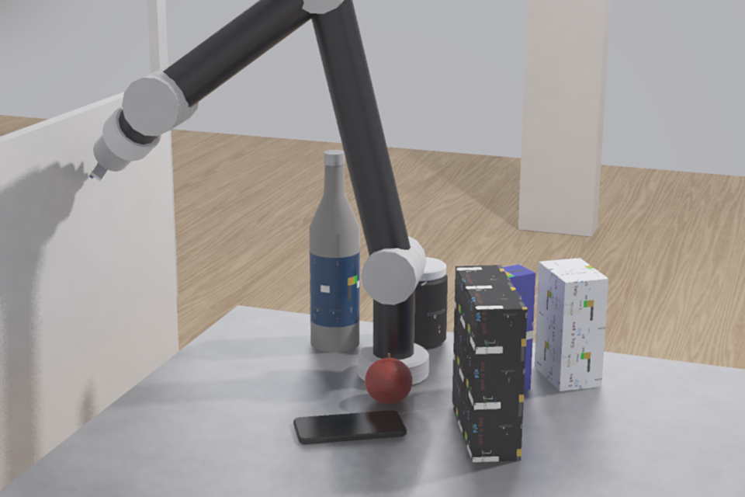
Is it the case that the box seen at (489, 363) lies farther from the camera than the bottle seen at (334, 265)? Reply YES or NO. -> NO
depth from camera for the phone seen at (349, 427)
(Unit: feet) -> 5.7
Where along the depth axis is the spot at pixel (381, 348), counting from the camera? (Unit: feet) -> 6.2
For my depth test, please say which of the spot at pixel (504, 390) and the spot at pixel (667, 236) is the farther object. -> spot at pixel (667, 236)
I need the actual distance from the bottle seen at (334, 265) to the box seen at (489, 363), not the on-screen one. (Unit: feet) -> 1.4
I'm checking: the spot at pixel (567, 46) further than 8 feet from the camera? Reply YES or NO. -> YES
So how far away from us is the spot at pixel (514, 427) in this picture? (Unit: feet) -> 5.4
